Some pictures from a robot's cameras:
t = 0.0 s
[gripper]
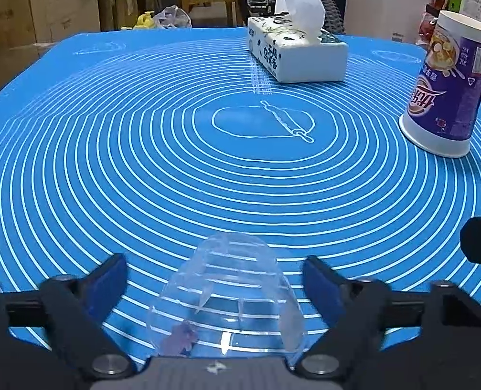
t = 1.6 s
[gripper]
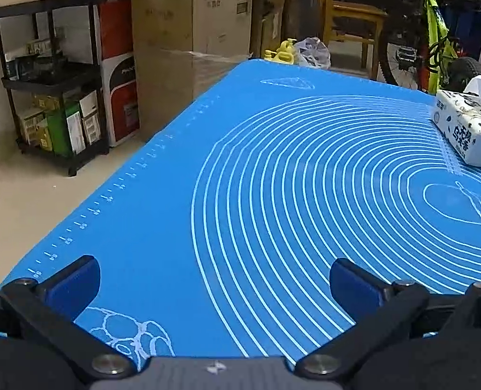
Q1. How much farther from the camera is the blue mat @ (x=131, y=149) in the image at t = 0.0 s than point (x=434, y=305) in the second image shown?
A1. 20.2 cm

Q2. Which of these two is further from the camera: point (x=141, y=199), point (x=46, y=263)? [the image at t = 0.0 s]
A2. point (x=141, y=199)

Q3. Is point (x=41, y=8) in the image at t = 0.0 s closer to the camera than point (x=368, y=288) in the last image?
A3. no

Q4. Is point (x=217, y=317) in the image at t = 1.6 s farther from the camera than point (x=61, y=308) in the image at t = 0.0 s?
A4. yes

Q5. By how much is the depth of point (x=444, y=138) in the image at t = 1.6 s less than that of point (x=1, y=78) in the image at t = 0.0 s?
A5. 47.8 cm

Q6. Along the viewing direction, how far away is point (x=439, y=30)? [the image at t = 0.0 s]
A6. 25.6 cm

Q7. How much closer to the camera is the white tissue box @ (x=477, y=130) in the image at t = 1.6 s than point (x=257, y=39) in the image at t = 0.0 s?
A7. 7.6 cm

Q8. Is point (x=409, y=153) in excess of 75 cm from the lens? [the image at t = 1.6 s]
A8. no

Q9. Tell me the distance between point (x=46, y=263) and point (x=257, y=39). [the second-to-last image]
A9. 37.0 cm

